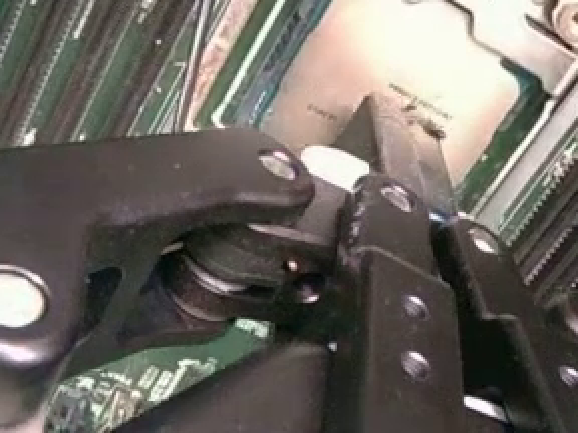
Input: Work out how far pixel column 55, row 323 is from the camera's viewpoint. Round it.
Output: 7 centimeters.
Input: From this vantage point, how far off is pixel column 304, row 157? Round it.
Output: 14 centimeters.
Input: Would you say pixel column 508, row 31 or pixel column 103, row 149 is farther from the camera?
Output: Pixel column 508, row 31.
Input: How far is pixel column 47, row 325 to pixel column 312, row 425? Round it.
Output: 3 centimeters.
Input: Need the closer of pixel column 251, row 295 and pixel column 312, row 425 to the camera.
Output: Pixel column 312, row 425.
Input: Estimate depth: pixel column 47, row 325. Round it.
Output: 7 centimeters.
Input: how far between pixel column 103, row 149 and pixel column 304, row 157
Round it.
Output: 5 centimeters.
